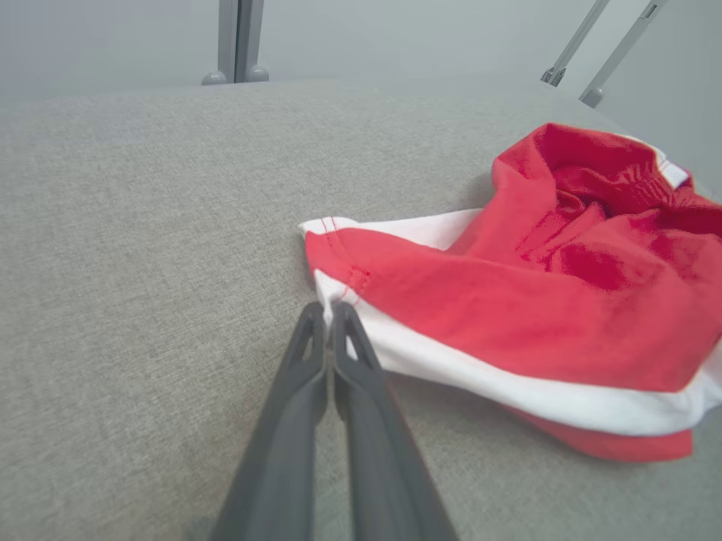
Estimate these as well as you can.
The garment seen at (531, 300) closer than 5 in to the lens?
No

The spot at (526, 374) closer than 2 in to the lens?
No

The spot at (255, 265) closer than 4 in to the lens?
No

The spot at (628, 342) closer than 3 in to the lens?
No

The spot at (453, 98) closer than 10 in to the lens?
No

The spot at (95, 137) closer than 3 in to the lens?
No

